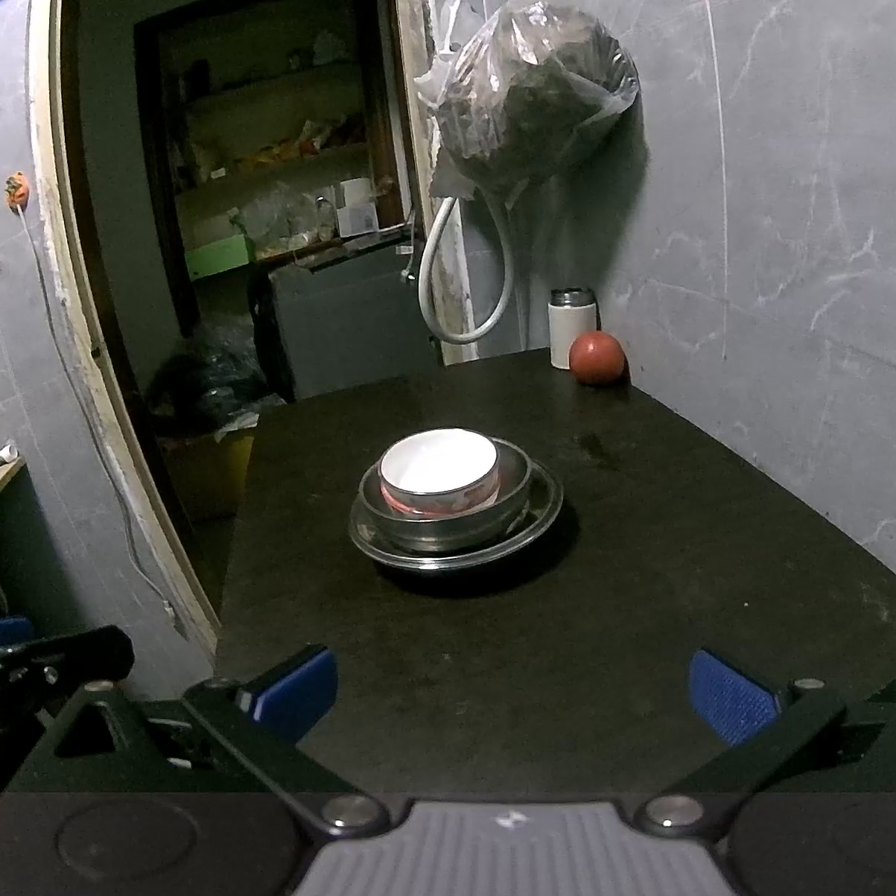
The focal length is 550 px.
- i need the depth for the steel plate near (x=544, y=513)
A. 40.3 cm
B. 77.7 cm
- A
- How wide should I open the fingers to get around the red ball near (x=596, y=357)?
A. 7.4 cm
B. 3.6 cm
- A
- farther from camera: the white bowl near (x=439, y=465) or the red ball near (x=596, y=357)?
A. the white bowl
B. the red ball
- B
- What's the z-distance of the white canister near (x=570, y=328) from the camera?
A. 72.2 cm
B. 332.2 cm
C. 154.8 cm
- A
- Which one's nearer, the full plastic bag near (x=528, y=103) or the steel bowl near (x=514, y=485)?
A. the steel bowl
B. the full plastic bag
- A
